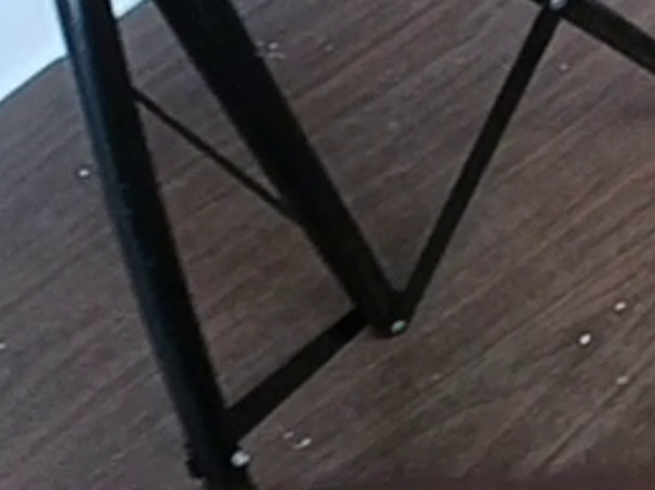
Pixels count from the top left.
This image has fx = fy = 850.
The point at (398, 160) is at a depth of 44 cm.
Relative to the camera, the point at (1, 342) sits at a depth of 48 cm.
In this photo, of the point at (585, 395) and the point at (31, 59), the one closer to the camera is the point at (585, 395).
From where the picture was taken, the point at (302, 327) is about 41 cm away.
When the point at (266, 94) and the point at (117, 117) are compared by distance to the camera, the closer is the point at (117, 117).
In the real scene, the point at (398, 160) and the point at (585, 395) are separated by 17 cm, point to point.
